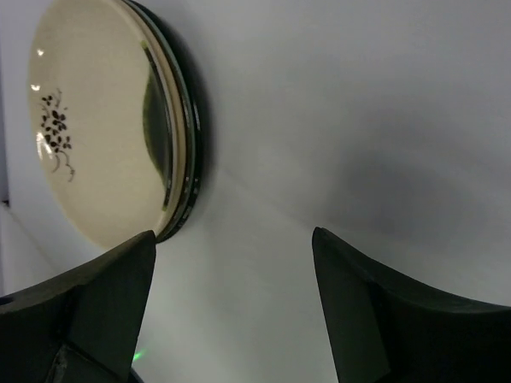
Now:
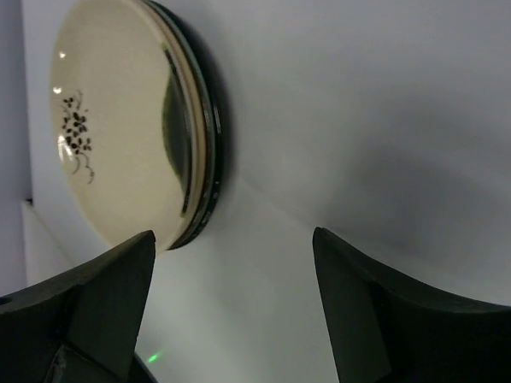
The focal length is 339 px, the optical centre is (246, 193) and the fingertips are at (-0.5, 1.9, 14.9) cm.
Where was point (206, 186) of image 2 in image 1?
[187, 181]
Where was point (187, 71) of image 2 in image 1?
[167, 69]
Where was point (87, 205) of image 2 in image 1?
[67, 202]
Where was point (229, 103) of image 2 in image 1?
[208, 101]
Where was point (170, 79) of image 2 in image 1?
[150, 77]
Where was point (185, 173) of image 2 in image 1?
[166, 169]
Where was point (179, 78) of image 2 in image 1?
[159, 75]
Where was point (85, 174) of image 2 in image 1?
[65, 172]
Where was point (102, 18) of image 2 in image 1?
[81, 16]
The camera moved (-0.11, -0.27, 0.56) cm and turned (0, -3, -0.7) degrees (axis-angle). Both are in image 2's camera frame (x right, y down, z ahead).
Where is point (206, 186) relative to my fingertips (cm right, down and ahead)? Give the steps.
Same point in image 1: (187, 181)
Lens distortion: small
Without the rotation = (187, 181) rotated by (0, 3, 0.7) degrees = (205, 180)
Parallax in y = 180 - 186 = -6 px, too small to triangulate
Depth by eye: about 17.2 cm
Right of the camera = (x - centre x) * depth / focal length = (206 - 246) * 17.2 / 339 = -2.0 cm
Down from the camera = (y - centre y) * depth / focal length = (186 - 193) * 17.2 / 339 = -0.4 cm
Offset = (right, down, depth) - fingertips = (-2.0, -0.4, 17.2) - (-0.5, 1.9, 14.9) = (-1.5, -2.3, 2.3) cm
Between the fingers? no
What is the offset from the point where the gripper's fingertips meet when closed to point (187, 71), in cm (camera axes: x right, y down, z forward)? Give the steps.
Same point in image 1: (167, 69)
Lens distortion: small
Without the rotation = (167, 69) rotated by (0, 3, 0.7) degrees = (187, 69)
Parallax in y = 69 - 71 = -2 px, too small to triangulate
Depth by eye: about 15.6 cm
Right of the camera = (x - centre x) * depth / focal length = (187 - 246) * 15.6 / 339 = -2.7 cm
Down from the camera = (y - centre y) * depth / focal length = (71 - 193) * 15.6 / 339 = -5.6 cm
Offset = (right, down, depth) - fingertips = (-2.7, -5.6, 15.6) - (-0.5, 1.9, 14.9) = (-2.2, -7.5, 0.7) cm
Between the fingers? no
